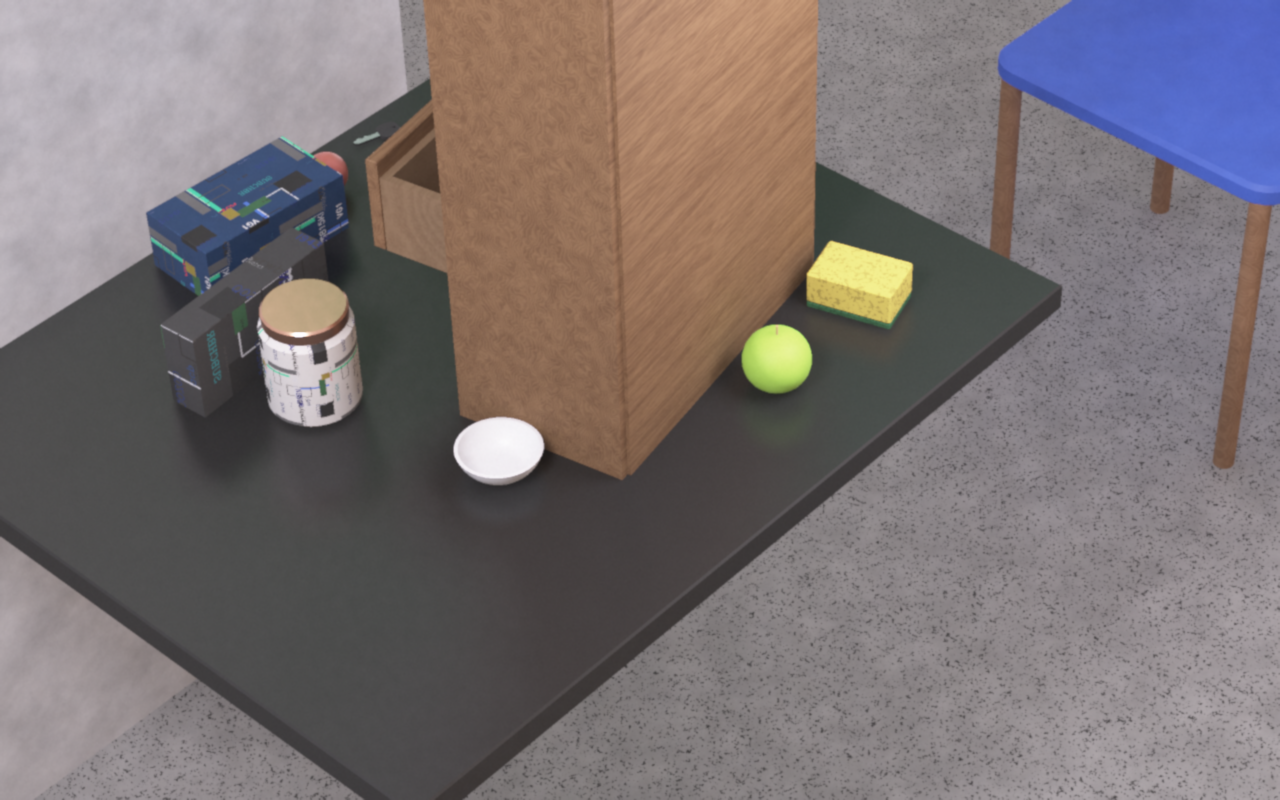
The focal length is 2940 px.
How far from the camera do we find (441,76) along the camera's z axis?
7.900ft

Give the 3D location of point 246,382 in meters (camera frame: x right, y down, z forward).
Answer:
(-0.361, -0.016, 2.699)

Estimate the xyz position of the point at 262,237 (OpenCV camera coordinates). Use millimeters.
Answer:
(-358, -154, 2789)

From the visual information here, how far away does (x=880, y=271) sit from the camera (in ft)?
8.983

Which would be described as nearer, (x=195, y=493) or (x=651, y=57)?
(x=651, y=57)

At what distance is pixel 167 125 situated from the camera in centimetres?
311.5

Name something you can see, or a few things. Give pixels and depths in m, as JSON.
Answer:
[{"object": "box", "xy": [229, 323], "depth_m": 2.642}, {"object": "key", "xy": [380, 133], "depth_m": 2.982}]

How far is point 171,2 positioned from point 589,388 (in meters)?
0.774

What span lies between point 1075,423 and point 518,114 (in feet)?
5.481

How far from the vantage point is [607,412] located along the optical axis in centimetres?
254.9

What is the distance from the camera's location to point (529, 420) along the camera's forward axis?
2614 millimetres

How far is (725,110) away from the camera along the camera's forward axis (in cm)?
251.2

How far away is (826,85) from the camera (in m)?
4.476

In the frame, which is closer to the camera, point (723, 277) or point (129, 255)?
point (723, 277)

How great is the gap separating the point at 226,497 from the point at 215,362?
5.28 inches

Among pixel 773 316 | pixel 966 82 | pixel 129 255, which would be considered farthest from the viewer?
pixel 966 82

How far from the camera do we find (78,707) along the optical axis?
343.6 cm

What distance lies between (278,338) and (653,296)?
34.1 centimetres
